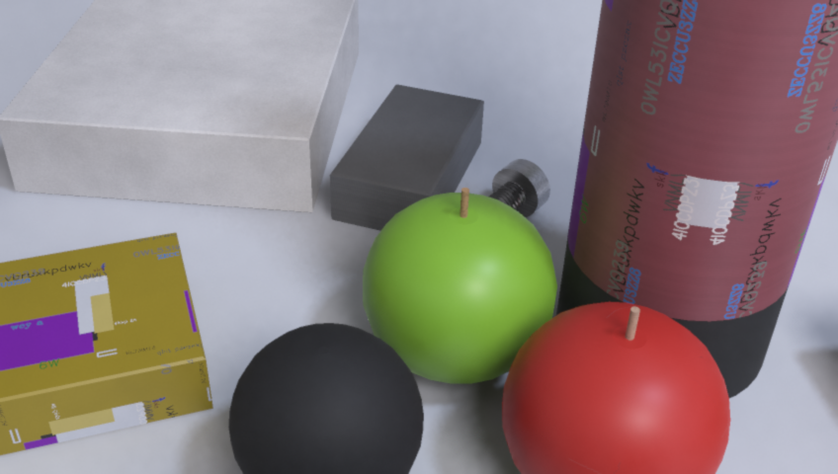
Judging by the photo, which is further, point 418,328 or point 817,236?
point 817,236

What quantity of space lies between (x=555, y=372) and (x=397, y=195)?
0.466 feet

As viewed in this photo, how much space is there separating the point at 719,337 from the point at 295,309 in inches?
5.99

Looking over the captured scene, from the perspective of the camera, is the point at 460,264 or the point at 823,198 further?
the point at 823,198

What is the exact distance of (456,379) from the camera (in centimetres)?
32.3

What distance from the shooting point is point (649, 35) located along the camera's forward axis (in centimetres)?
26.8

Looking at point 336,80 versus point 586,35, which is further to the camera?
point 586,35

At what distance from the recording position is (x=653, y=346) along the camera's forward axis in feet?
0.896

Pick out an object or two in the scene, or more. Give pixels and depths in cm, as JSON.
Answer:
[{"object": "ball", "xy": [326, 406], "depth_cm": 26.4}, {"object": "bolt", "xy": [521, 187], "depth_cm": 41.0}]

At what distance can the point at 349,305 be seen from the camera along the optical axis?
0.374m

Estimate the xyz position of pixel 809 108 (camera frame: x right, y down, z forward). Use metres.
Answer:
(0.106, -0.035, 0.268)

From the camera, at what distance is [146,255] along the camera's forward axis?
35.6cm

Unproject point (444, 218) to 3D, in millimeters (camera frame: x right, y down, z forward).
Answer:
(8, -6, 318)

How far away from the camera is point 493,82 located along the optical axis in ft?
1.685

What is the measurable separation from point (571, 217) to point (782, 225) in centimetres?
7.0

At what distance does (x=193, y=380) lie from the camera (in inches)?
12.59

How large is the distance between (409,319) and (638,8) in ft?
0.379

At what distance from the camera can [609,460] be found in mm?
263
